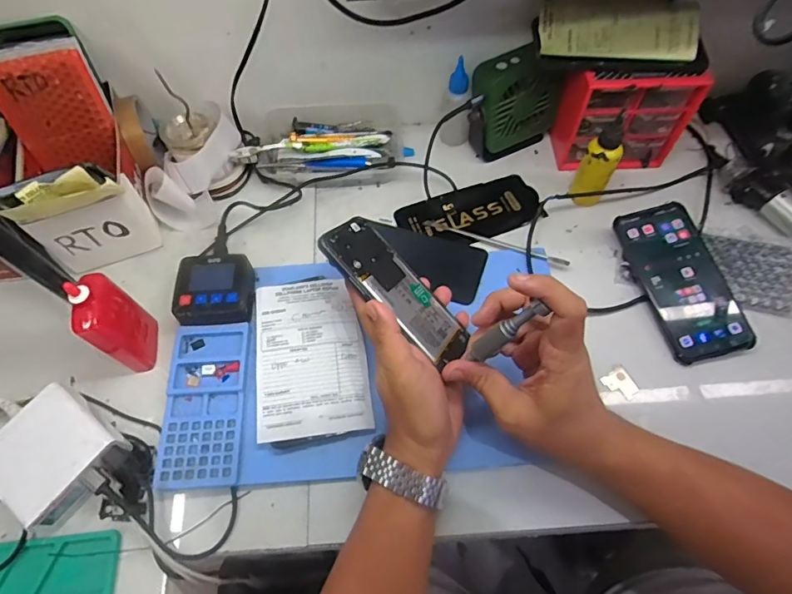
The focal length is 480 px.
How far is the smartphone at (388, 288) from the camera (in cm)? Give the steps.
Edge pixels: (335, 227), (456, 359)
Real size across the line of sight: about 15.8 cm
Apparent size = sqrt((456 - 335)^2 + (359 - 227)^2) = 179 px
Distance from the camera = focal length * real size / apparent size = 480 * 15.8 / 179 = 42.4 cm
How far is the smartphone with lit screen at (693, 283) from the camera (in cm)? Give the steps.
Edge pixels: (643, 209), (721, 356)
Real size across the line of sight: about 16.9 cm
Apparent size = sqrt((721 - 643)^2 + (356 - 209)^2) = 166 px
Distance from the camera = focal length * real size / apparent size = 480 * 16.9 / 166 = 48.9 cm
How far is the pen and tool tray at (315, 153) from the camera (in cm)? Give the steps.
Edge pixels: (231, 157), (402, 148)
Real size across the line of sight: about 20.8 cm
Apparent size = sqrt((402 - 231)^2 + (157 - 148)^2) = 171 px
Distance from the camera = focal length * real size / apparent size = 480 * 20.8 / 171 = 58.4 cm
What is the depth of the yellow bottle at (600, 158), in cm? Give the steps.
Edge pixels: (624, 111), (577, 205)
Real size across the line of sight: about 11.1 cm
Apparent size = sqrt((624 - 577)^2 + (205 - 111)^2) = 105 px
Distance from the camera = focal length * real size / apparent size = 480 * 11.1 / 105 = 50.7 cm
